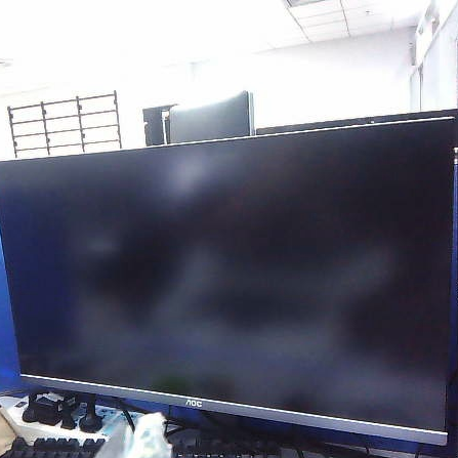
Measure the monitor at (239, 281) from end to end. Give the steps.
Actual size ≈ 61.0 cm
Edges: (8, 281), (451, 281)
Size in the image = 451 − 8 = 443 px
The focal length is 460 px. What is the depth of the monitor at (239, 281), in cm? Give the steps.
Distance from the camera = focal length × actual size ÷ size in the image = 460 × 61.0 ÷ 443 = 63.3 cm
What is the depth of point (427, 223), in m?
0.501
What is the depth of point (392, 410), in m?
0.554
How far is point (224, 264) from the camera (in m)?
0.599
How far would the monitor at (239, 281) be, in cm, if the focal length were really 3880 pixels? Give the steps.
Distance from the camera = focal length × actual size ÷ size in the image = 3880 × 61.0 ÷ 443 = 534.3 cm
